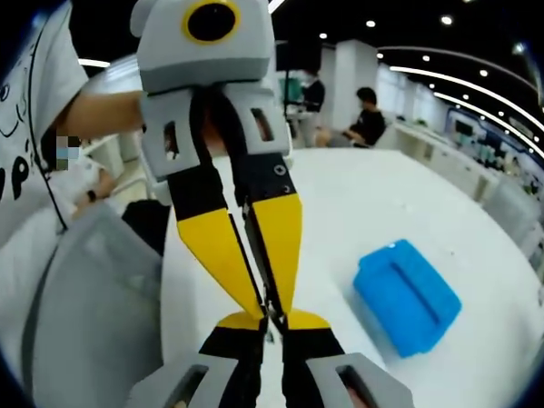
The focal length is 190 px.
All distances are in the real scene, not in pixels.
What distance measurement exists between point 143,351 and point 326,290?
28.0 centimetres

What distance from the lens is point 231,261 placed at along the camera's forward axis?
0.08 m

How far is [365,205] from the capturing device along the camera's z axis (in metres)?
0.45

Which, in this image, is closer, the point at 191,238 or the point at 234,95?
the point at 191,238

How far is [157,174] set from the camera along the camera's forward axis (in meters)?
0.07

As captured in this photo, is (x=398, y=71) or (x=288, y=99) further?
(x=398, y=71)

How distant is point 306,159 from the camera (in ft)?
2.32

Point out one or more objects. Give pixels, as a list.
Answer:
- thin dark tweezers (253, 255)

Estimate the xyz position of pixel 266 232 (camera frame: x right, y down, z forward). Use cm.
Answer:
(-0.2, 1.2, 8.4)

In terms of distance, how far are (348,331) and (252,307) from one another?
206mm

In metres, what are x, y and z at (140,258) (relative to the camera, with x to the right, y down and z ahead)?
(-0.222, 0.089, 0.260)

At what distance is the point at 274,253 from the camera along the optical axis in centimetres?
8.4

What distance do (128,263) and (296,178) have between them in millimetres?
479

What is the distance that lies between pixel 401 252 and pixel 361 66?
394.5 centimetres

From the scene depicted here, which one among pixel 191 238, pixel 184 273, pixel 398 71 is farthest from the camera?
pixel 398 71

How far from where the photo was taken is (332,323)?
0.21 metres

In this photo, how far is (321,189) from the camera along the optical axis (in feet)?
1.69

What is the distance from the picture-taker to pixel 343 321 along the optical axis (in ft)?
0.71
